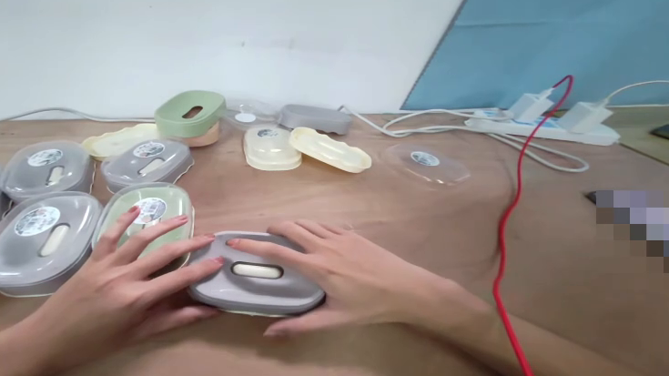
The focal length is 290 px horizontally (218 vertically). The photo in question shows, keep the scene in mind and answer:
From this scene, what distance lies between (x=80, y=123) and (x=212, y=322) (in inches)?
20.04

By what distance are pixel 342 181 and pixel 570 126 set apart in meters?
0.491

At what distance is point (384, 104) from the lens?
65.6 cm

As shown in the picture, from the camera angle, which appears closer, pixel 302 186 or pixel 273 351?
pixel 273 351

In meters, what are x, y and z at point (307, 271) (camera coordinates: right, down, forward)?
(-0.025, 0.096, 0.263)

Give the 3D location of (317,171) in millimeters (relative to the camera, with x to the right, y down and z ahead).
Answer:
(-28, -35, 461)

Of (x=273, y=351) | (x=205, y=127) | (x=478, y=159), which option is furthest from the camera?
(x=478, y=159)

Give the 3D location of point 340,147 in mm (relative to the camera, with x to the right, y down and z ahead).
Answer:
(8, -87, 483)

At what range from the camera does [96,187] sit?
1.084ft

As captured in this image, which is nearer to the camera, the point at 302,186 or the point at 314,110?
the point at 302,186

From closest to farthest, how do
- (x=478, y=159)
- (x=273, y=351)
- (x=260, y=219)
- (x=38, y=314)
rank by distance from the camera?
(x=38, y=314) → (x=273, y=351) → (x=260, y=219) → (x=478, y=159)

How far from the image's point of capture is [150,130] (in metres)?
0.436

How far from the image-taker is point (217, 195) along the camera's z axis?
1.227ft

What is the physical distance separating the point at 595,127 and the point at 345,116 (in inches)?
18.24

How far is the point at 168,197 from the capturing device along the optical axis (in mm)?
290

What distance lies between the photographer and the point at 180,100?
41.6cm

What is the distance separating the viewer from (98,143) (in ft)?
1.271

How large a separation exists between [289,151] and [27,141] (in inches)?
18.09

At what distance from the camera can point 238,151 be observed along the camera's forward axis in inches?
18.03

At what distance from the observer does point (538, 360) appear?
253mm

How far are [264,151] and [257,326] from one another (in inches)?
12.00

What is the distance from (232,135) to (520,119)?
558 mm

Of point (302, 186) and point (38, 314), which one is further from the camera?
point (302, 186)
